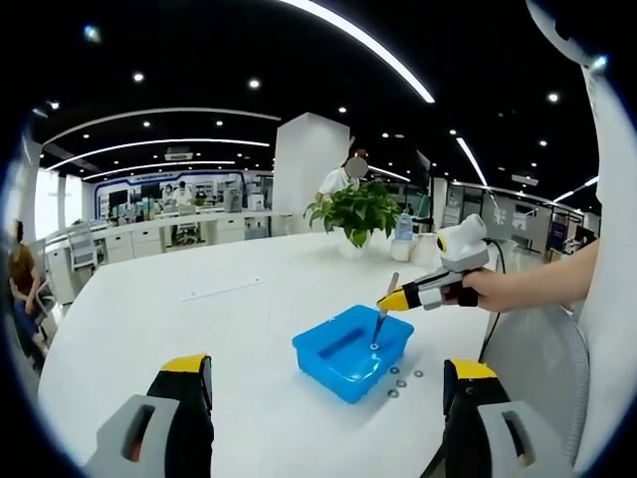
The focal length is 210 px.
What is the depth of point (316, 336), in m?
0.307
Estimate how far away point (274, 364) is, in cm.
28.8
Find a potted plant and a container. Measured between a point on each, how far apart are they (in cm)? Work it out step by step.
Potted plant: at (363, 209), depth ≈ 74.9 cm
Container: at (334, 354), depth ≈ 32.1 cm
Difference across the image ≈ 35.5 cm
Depth difference = 74.9 − 32.1 = 42.8 cm
Total distance = √(difference across the image² + depth difference²) = √(35.5² + 42.8²) = 55.6 cm
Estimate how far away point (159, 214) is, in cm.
385.1
